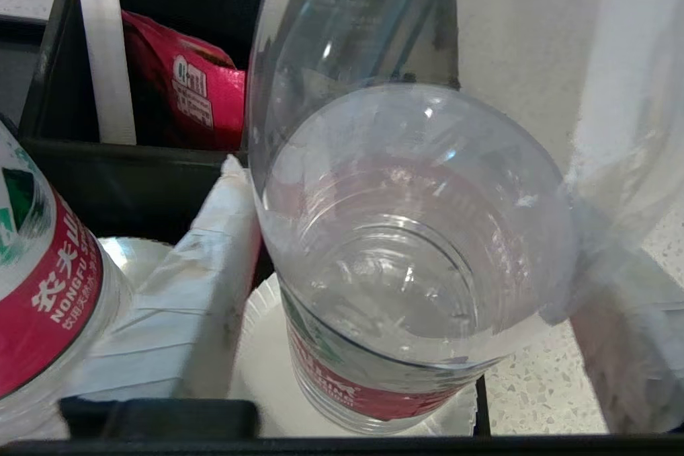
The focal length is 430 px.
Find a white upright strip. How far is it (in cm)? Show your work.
Pixel: (107, 60)
Endpoints: (89, 60), (125, 55)
Apparent size = √((125 − 89)² + (60 − 55)²) = 36 px
True size ≈ 1.4 cm
Depth = focal length × true size / apparent size = 430 × 1.4 / 36 = 16.7 cm
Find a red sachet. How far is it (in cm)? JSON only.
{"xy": [201, 99], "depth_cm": 18.1}
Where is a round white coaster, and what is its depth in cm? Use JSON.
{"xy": [261, 369], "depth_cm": 17.4}
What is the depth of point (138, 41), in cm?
18.2
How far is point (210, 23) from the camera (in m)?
0.187
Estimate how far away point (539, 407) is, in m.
0.202
